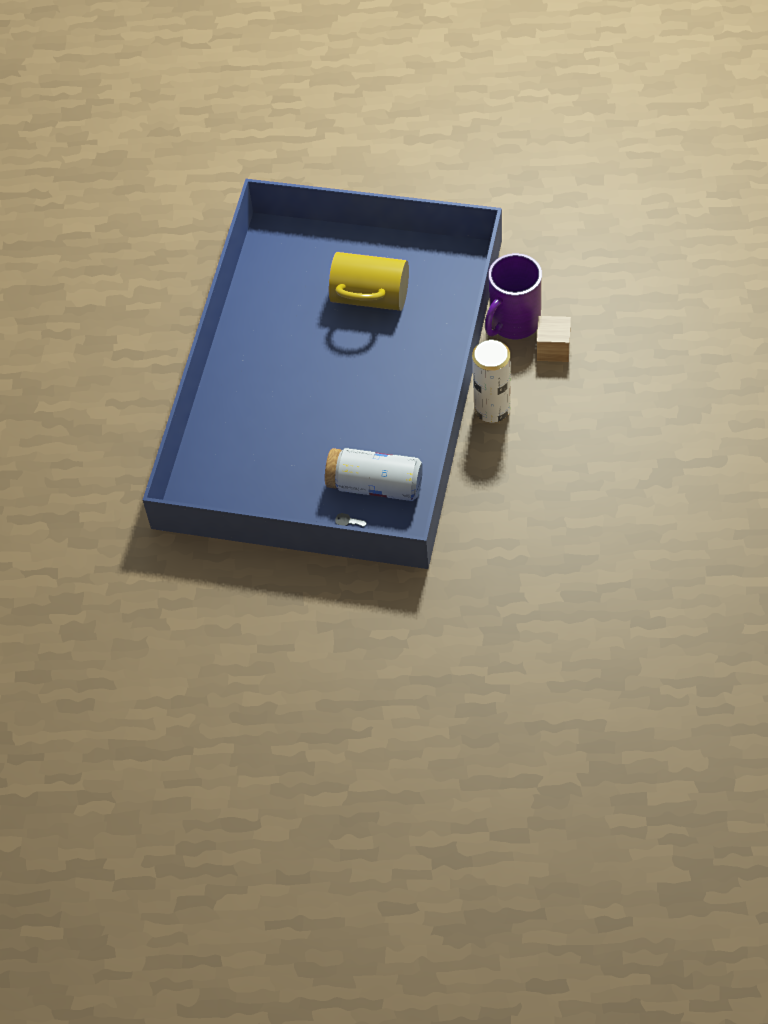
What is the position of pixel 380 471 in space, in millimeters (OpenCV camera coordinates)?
(-5, -56, 2733)

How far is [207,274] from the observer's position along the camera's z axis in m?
3.024

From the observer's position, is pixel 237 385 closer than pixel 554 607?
No

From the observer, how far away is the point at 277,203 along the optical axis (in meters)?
3.053

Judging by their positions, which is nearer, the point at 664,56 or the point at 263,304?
the point at 263,304

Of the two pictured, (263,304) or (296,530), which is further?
(263,304)

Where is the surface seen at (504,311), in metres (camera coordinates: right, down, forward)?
(0.176, -0.293, 2.872)

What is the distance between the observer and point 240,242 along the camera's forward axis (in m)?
3.030

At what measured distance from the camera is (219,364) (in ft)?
9.594

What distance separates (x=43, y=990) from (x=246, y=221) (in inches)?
48.59

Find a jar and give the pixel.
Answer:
[374, 473]

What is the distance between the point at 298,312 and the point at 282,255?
11.7cm

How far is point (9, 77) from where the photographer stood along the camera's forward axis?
328.2cm

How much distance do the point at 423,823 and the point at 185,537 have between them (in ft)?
1.815

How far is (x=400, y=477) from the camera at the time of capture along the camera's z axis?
272.8 cm

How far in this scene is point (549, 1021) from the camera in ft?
7.742

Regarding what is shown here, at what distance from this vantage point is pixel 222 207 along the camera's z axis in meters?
3.097

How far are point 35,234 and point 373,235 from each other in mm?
534
